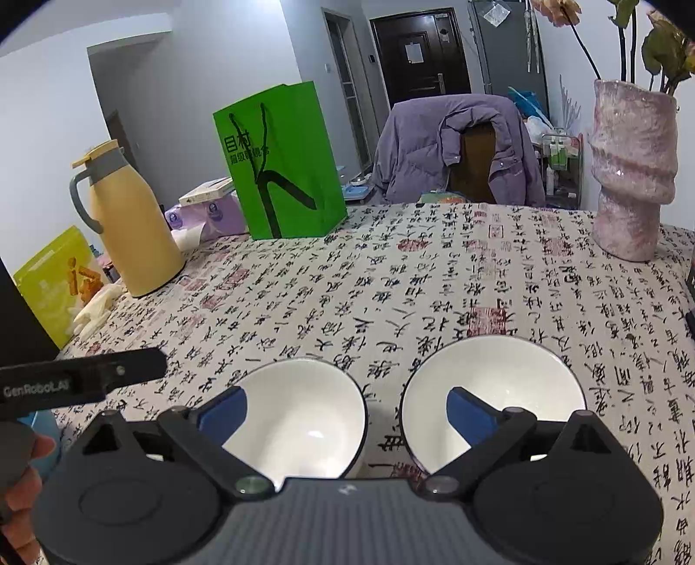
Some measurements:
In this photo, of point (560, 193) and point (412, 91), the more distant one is point (412, 91).
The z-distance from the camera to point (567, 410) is 0.5 feet.
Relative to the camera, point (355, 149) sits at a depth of 10.6 feet.
